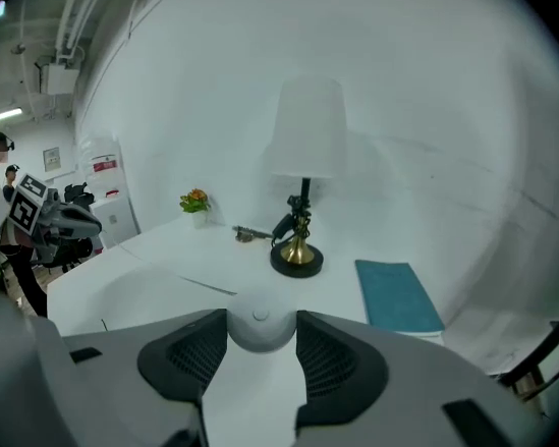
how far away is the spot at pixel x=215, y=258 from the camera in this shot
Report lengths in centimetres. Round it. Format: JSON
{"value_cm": 38}

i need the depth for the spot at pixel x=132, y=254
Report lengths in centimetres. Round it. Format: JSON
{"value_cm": 36}

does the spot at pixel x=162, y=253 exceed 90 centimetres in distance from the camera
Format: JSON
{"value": false}

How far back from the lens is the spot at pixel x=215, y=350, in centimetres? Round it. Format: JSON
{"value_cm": 7}

